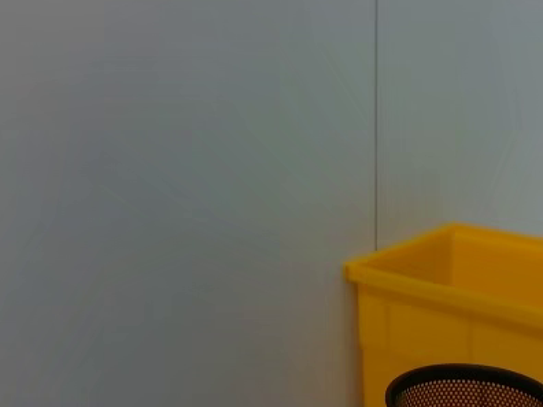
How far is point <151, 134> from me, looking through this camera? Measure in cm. 43.0
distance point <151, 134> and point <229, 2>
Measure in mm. 89
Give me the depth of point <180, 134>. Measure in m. 0.444
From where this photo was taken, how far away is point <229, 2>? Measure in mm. 457
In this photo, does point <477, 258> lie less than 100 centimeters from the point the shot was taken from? yes
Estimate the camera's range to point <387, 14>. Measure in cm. 56.2
